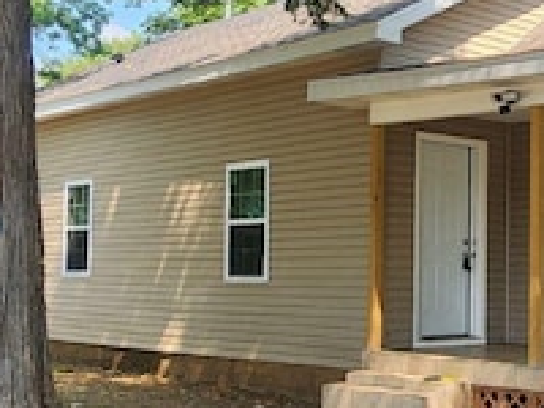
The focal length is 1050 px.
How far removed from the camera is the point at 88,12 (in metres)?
25.8

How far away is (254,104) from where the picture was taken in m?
11.1

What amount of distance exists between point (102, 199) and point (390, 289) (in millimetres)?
5164

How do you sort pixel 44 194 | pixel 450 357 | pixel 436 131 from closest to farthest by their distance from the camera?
1. pixel 450 357
2. pixel 436 131
3. pixel 44 194

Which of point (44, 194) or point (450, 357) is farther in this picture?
point (44, 194)

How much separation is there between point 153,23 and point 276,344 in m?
19.4

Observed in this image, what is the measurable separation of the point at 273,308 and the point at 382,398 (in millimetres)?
2715

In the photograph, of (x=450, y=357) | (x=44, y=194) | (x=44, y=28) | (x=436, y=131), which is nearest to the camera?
(x=450, y=357)

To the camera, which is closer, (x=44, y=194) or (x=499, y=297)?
(x=499, y=297)

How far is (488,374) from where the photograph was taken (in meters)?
8.01

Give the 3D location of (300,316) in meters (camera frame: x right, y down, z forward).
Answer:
(0.30, 1.11, 10.44)

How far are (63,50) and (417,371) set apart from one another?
1870 centimetres

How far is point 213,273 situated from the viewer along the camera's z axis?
11.6 meters

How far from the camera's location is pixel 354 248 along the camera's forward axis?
9804mm

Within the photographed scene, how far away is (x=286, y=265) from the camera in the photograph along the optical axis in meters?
10.6

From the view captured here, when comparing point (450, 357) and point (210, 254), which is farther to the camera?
point (210, 254)

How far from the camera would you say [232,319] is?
37.2ft

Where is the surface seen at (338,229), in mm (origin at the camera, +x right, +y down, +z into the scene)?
(641, 245, 10006)

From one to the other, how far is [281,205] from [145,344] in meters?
2.92

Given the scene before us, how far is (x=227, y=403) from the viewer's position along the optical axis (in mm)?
10214

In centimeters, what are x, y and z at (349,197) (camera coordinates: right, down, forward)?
(74, -6, 991)

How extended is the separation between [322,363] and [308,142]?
215 centimetres

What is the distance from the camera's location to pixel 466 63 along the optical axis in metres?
8.11
